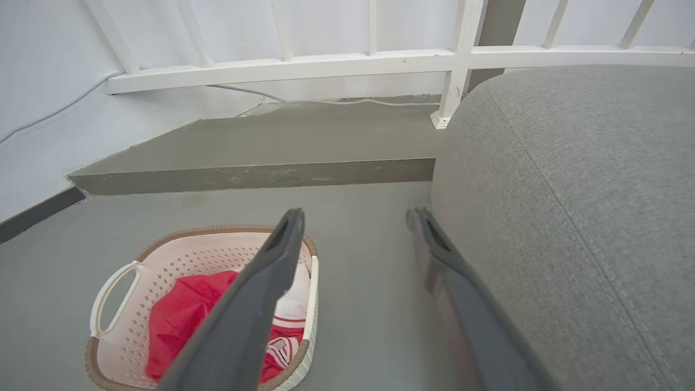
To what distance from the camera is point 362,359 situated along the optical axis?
39.9 cm

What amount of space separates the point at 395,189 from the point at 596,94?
1.384 feet

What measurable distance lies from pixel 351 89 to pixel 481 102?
596mm

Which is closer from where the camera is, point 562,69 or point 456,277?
point 456,277

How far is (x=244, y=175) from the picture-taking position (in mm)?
654

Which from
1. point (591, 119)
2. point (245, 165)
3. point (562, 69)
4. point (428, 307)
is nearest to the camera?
point (591, 119)

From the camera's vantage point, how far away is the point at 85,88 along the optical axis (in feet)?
1.963

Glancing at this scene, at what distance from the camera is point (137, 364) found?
354 millimetres

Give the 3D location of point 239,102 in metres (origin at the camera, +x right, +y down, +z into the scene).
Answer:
(-0.363, -0.305, 0.887)

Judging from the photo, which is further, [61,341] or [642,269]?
[61,341]

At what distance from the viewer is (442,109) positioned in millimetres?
688

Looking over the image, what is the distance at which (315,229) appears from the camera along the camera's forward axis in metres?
0.580

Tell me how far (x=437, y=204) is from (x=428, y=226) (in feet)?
1.166

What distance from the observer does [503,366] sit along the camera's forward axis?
2.13 inches

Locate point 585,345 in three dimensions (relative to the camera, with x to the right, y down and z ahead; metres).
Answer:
(0.139, 0.089, 0.148)

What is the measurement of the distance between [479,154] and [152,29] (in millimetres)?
803

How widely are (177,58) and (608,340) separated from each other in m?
0.941

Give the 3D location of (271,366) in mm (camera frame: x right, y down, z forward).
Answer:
(-108, 246, 373)

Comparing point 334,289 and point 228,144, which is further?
point 228,144

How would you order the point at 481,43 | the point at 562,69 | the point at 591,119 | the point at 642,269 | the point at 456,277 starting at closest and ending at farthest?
the point at 456,277 < the point at 642,269 < the point at 591,119 < the point at 562,69 < the point at 481,43

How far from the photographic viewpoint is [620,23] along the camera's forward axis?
0.611m

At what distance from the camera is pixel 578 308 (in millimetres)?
159

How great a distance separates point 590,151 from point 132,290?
564 mm
